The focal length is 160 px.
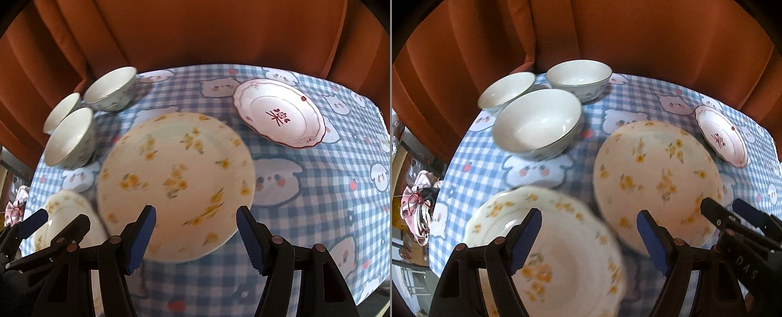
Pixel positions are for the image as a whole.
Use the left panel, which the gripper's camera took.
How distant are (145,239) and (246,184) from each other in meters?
0.123

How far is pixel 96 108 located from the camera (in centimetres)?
26.2

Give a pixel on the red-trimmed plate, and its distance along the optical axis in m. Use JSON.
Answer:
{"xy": [279, 114], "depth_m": 0.254}

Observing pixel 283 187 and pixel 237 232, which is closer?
pixel 237 232

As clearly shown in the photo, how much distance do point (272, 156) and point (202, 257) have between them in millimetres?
177

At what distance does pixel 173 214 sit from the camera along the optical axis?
0.183 metres

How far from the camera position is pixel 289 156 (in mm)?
217

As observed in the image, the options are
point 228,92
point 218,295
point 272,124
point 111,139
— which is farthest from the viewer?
point 228,92

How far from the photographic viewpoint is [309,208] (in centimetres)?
17.1

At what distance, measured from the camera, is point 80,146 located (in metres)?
0.186

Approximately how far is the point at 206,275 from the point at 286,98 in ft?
1.114

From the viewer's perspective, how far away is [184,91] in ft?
1.058

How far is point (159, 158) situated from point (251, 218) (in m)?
0.167

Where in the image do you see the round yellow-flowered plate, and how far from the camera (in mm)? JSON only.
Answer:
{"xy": [176, 182], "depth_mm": 206}

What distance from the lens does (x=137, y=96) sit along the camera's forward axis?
333 millimetres

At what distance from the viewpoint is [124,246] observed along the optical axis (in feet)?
0.214

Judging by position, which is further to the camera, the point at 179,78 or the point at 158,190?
the point at 179,78

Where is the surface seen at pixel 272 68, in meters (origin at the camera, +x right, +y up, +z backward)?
(0.219, 0.263, -0.353)

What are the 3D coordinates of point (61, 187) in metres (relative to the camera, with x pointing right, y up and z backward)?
(-0.272, -0.054, -0.230)
